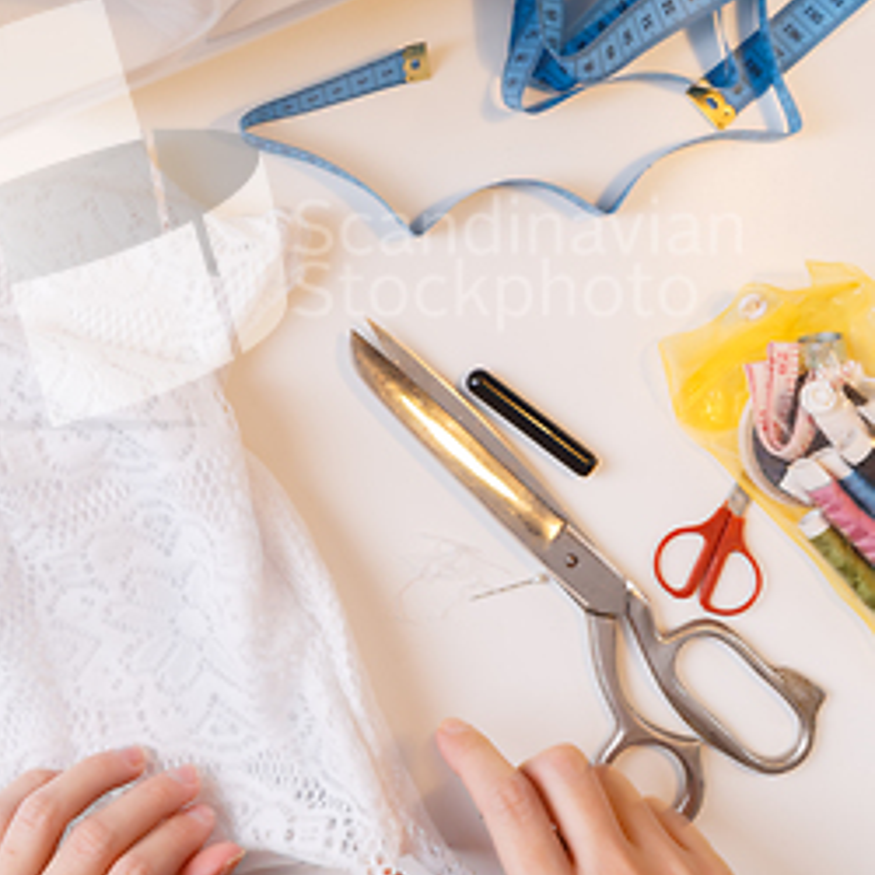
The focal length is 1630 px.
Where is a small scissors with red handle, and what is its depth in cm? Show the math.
Location: (715, 554)
Edge pixels: (701, 603), (736, 488)
Size in pixels = √((736 − 701)² + (603 − 488)²) = 120 px
Actual size ≈ 4.6 cm
Depth = focal length × actual size / size in pixels = 1630 × 4.6 / 120 = 62.5 cm
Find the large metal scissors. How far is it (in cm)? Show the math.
Location: (582, 575)
Edge pixels: (355, 330), (764, 771)
Size in pixels = √((764 − 355)² + (771 − 330)²) = 601 px
Actual size ≈ 22.8 cm
Depth = focal length × actual size / size in pixels = 1630 × 22.8 / 601 = 61.8 cm
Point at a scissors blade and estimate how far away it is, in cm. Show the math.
Location: (488, 470)
Edge pixels: (355, 330), (621, 614)
Size in pixels = √((621 − 355)² + (614 − 330)²) = 389 px
Actual size ≈ 14.7 cm
Depth = focal length × actual size / size in pixels = 1630 × 14.7 / 389 = 61.6 cm
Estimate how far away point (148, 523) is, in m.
0.618
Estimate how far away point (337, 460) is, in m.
0.630
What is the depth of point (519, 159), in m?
0.647
